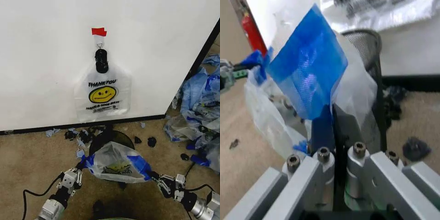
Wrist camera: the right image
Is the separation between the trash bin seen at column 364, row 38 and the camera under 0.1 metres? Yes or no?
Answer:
no
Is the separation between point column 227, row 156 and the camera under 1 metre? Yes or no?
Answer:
yes
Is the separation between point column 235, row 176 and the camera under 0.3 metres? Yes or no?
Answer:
no
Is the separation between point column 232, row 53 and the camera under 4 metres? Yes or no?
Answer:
yes
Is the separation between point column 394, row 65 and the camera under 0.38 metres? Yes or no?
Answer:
no
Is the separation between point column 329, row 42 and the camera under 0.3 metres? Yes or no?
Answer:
yes
